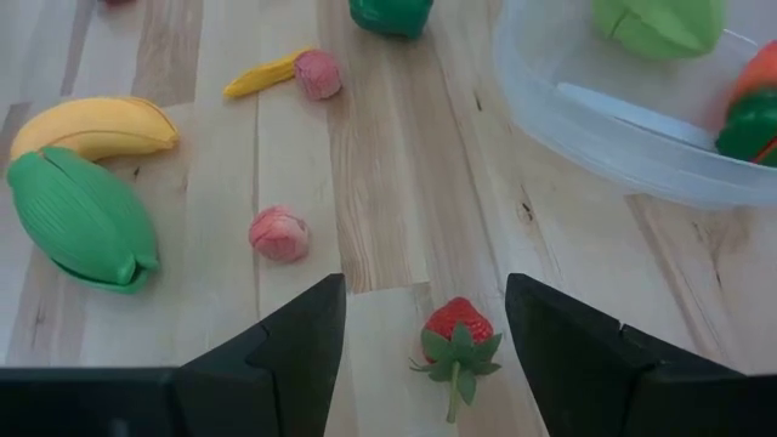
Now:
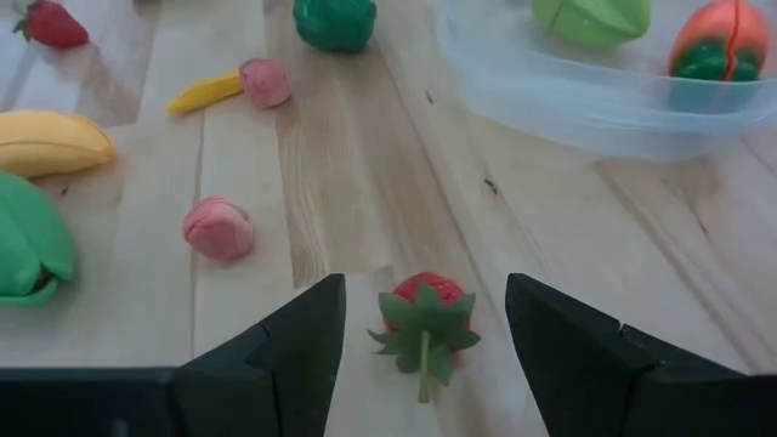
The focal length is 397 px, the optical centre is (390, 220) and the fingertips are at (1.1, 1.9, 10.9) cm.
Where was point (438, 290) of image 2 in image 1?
[472, 329]
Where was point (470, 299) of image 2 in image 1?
[497, 339]
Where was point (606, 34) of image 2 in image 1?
[669, 48]
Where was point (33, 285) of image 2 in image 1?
[131, 277]
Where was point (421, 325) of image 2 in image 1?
[454, 357]
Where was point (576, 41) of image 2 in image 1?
[636, 51]
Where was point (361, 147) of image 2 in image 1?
[408, 153]
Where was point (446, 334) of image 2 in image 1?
[473, 362]
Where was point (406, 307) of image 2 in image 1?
[443, 343]
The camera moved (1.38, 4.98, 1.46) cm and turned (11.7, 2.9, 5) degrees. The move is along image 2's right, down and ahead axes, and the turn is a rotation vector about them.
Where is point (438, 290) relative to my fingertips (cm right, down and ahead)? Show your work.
In image 1: (472, 329)
Lens distortion: small
Corrected for the turn = (472, 329) rotated by (-11.7, -2.9, -5) degrees = (470, 413)
Parallax in y = 413 − 290 = 123 px
Pixels from centre = 413 − 220 = 193 px
Depth = (focal length × move down − pixels from centre × move ahead) / parallax = (397 × 4.98 − 193 × 1.46) / 123 = (1977.06 − 281.78) / 123 = 1695.28 / 123 = 13.8 cm
Right of the camera = (x − centre x) × depth / focal length = (438 − 390) × 13.8 / 397 = 1.7 cm
Down from the camera = (y − centre y) × depth / focal length = (290 − 220) × 13.8 / 397 = 2.4 cm
From the fingertips = (right, down, depth) − fingertips = (1.7, 2.4, 13.8) − (1.1, 1.9, 10.9) = (0.6, 0.5, 2.9) cm
If I closed now, would that point be between the fingertips? no
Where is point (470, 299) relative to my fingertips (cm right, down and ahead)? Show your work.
In image 1: (497, 339)
Lens distortion: small
Corrected for the turn = (497, 339) rotated by (-11.7, -2.9, -5) degrees = (498, 422)
Parallax in y = 422 − 299 = 123 px
Pixels from centre = 422 − 220 = 202 px
Depth = (focal length × move down − pixels from centre × move ahead) / parallax = (397 × 4.98 − 202 × 1.46) / 123 = (1977.06 − 294.92) / 123 = 1682.14 / 123 = 13.7 cm
Right of the camera = (x − centre x) × depth / focal length = (470 − 390) × 13.7 / 397 = 2.8 cm
Down from the camera = (y − centre y) × depth / focal length = (299 − 220) × 13.7 / 397 = 2.7 cm
From the fingertips = (right, down, depth) − fingertips = (2.8, 2.7, 13.7) − (1.1, 1.9, 10.9) = (1.7, 0.8, 2.8) cm
If I closed now, would that point be between the fingertips? no
